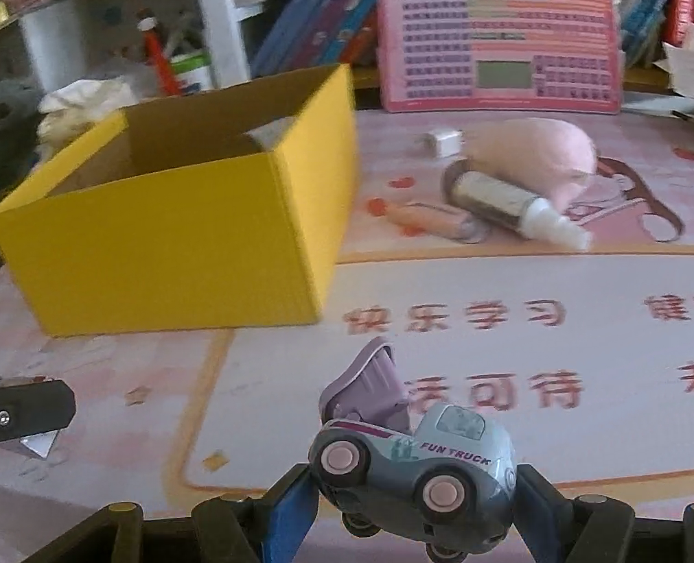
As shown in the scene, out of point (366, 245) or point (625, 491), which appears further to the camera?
point (366, 245)

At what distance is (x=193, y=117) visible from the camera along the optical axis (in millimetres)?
468

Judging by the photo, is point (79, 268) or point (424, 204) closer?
point (79, 268)

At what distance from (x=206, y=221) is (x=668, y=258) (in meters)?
0.322

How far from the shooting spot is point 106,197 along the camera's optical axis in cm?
28.7

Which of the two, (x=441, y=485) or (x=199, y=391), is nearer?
(x=441, y=485)

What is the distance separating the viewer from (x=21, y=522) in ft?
0.772

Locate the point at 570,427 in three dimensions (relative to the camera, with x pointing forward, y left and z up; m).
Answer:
(0.232, -0.112, -0.072)

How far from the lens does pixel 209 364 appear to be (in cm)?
31.5

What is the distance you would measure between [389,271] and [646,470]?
0.715 ft

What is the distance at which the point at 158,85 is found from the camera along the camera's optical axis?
728 mm

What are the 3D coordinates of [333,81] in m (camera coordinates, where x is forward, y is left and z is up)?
(0.387, 0.014, 0.159)

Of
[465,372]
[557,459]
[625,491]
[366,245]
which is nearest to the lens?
[625,491]

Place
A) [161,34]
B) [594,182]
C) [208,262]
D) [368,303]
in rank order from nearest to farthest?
[208,262]
[368,303]
[594,182]
[161,34]

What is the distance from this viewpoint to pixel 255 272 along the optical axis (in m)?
0.309

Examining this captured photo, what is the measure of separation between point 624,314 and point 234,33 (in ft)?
2.019

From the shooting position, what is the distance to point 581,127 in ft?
1.820

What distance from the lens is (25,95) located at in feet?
2.162

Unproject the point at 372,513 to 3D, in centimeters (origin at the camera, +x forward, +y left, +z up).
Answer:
(11.7, -0.5, -5.7)

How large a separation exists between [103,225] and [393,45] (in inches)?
18.81

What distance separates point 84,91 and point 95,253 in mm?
426

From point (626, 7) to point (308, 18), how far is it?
0.465 metres

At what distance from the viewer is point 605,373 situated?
0.255m
